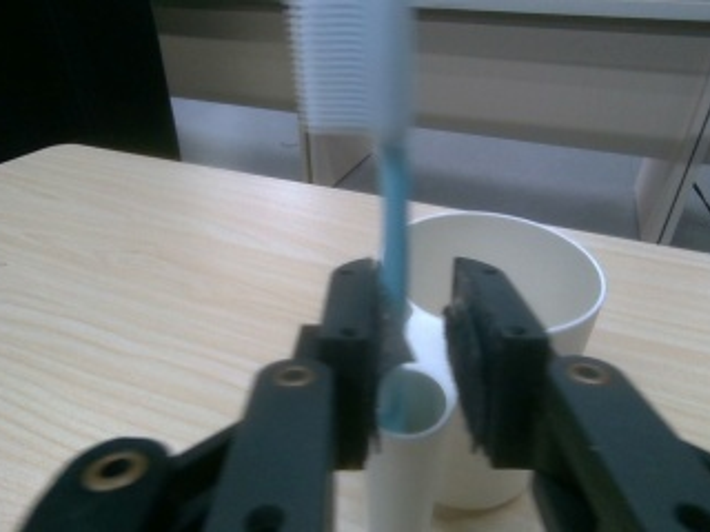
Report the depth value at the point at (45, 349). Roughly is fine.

About 276 millimetres

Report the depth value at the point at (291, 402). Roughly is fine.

About 65 millimetres

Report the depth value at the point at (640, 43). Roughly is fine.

About 1130 millimetres

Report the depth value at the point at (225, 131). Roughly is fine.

About 2442 millimetres

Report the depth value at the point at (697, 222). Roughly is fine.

About 1520 millimetres

